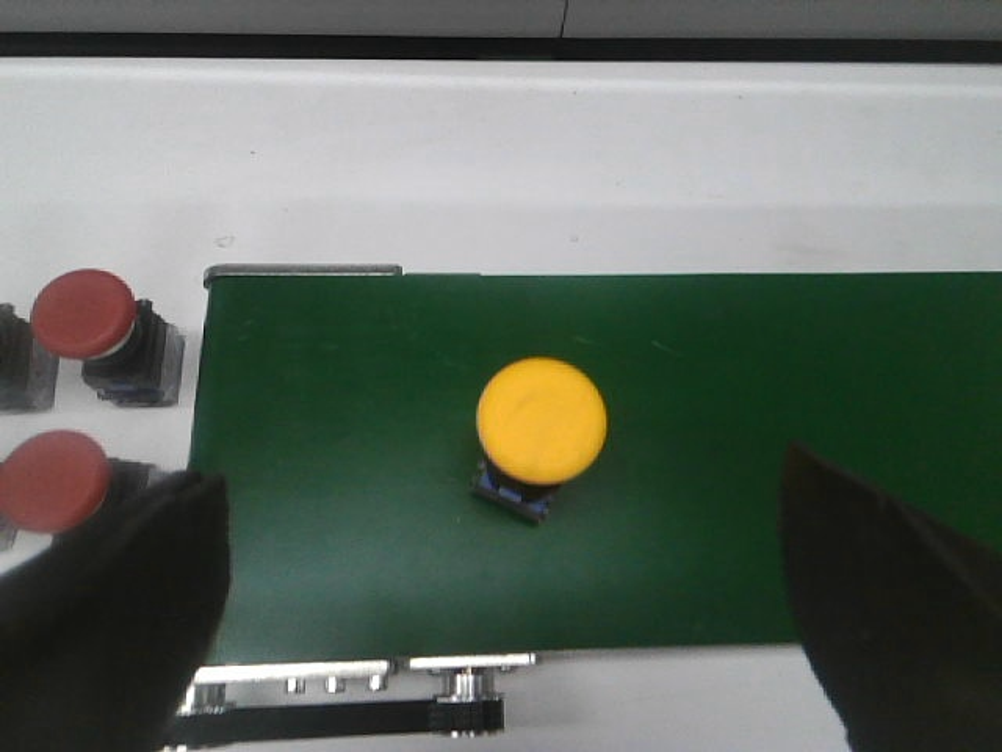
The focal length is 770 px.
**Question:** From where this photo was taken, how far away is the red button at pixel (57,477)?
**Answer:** 278 millimetres

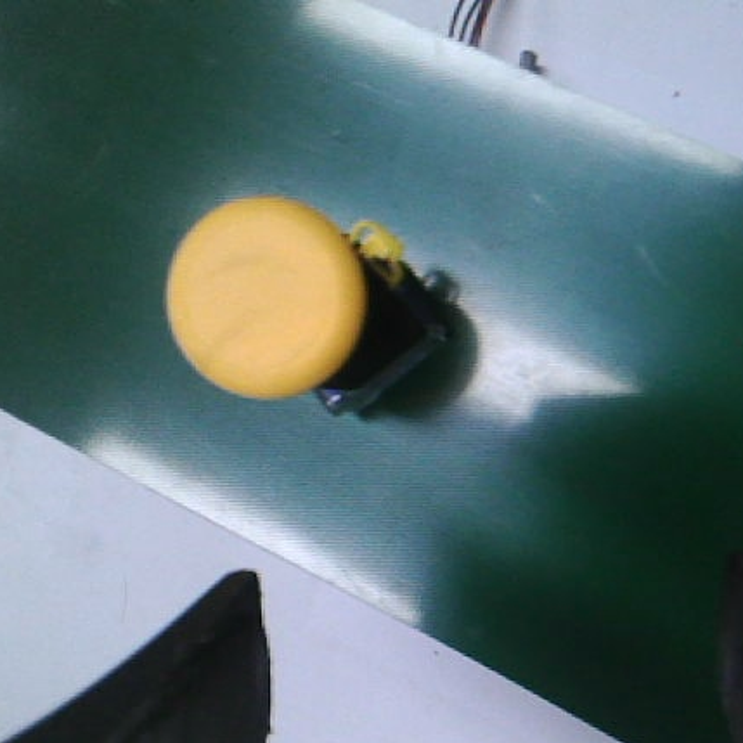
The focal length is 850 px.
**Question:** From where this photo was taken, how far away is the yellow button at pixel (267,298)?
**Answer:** 150 millimetres

